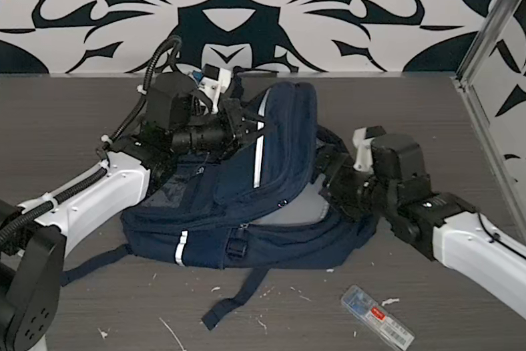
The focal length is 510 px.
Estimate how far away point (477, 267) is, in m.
0.561
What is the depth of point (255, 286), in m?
0.898
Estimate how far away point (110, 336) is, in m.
0.853
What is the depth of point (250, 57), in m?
1.256
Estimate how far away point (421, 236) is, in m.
0.633
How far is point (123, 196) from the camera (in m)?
0.621
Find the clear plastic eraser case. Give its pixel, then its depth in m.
(355, 299), 0.879 m
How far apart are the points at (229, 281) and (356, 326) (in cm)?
22.6
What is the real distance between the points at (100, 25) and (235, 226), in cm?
60.8
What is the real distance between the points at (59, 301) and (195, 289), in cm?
41.7
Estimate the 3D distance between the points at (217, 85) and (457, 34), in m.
0.714
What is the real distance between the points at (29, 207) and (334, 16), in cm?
88.9
